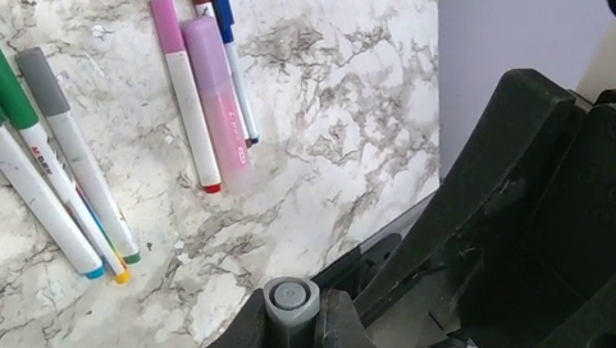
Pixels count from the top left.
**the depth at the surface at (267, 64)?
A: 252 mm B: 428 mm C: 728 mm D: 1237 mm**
B

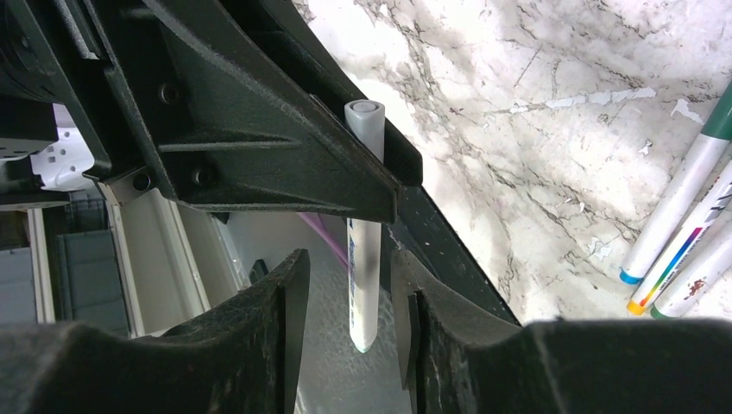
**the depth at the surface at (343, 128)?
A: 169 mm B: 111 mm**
B

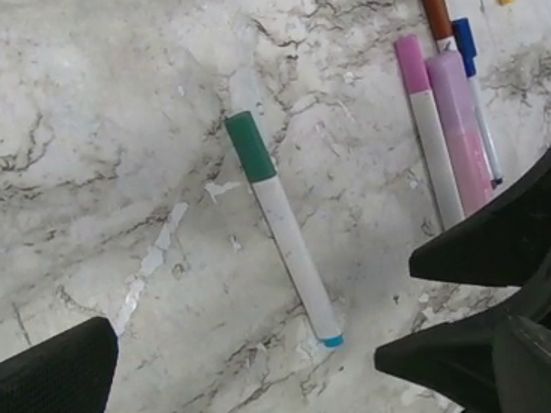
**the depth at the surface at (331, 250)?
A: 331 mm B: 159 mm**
A

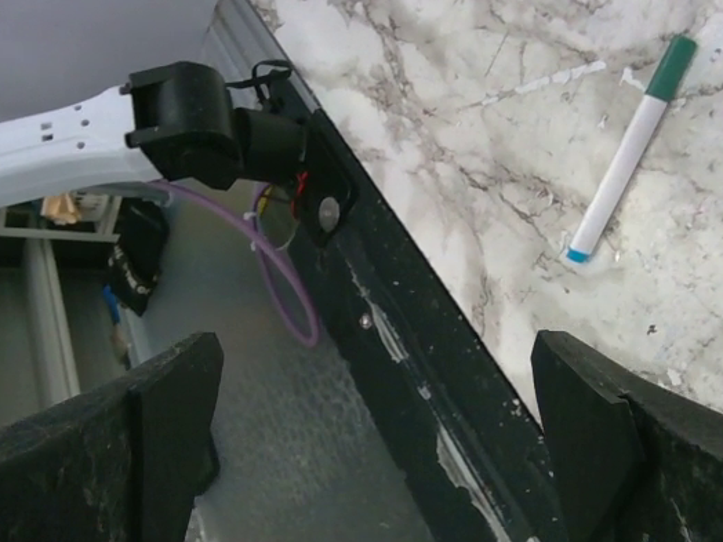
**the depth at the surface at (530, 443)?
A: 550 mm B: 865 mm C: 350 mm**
C

